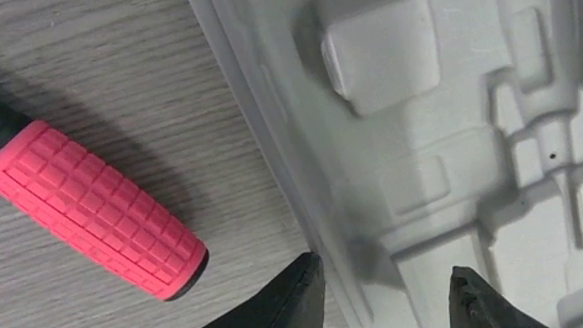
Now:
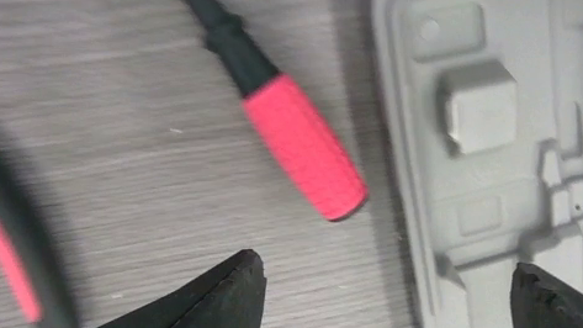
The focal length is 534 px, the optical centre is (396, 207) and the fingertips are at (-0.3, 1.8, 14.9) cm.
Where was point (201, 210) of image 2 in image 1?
[2, 299]
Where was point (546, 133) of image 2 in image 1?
[495, 60]
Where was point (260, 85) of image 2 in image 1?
out of view
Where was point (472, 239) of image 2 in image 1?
[412, 217]
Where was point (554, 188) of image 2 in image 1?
[514, 135]
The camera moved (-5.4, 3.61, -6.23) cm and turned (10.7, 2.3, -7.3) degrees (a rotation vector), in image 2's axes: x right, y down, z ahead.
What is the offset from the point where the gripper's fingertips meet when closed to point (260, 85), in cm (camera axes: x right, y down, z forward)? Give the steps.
In image 1: out of view, so can't triangulate
Depth ≈ 17.8 cm
Right of the camera = (x - centre x) · depth / focal length = (260 - 396) · 17.8 / 534 = -4.5 cm
Down from the camera = (y - centre y) · depth / focal length = (85 - 207) · 17.8 / 534 = -4.1 cm
Offset = (right, down, depth) - fingertips = (-4.5, -4.1, 17.8) - (-0.3, 1.8, 14.9) = (-4.2, -5.9, 2.9) cm
Between the fingers? no
